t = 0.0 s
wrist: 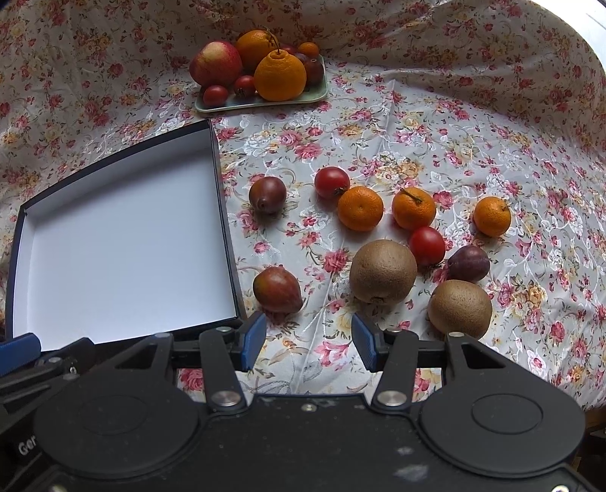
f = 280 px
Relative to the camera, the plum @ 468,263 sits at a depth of 21.8cm.
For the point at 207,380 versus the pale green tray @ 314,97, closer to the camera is the point at 207,380.
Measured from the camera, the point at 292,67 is 28.8cm away.
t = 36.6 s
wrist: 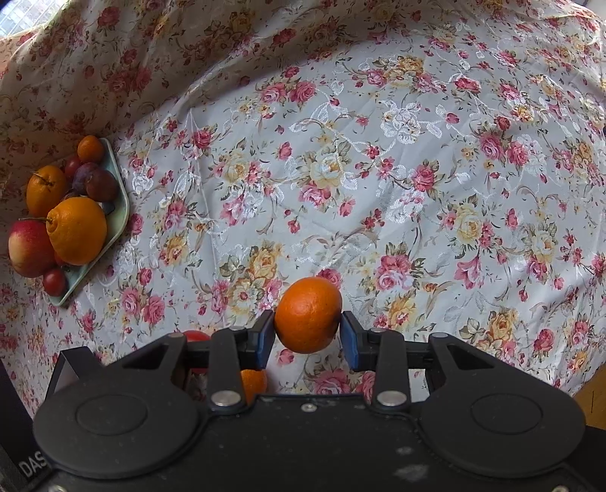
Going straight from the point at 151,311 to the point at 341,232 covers 17.9cm.
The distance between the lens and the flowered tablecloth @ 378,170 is 21.3cm.
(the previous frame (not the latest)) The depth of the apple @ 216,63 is 29.7cm.
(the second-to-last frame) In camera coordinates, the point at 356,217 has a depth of 23.7cm.
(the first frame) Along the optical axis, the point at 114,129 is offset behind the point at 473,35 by 6.4cm.
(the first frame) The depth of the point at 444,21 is 27.8cm.
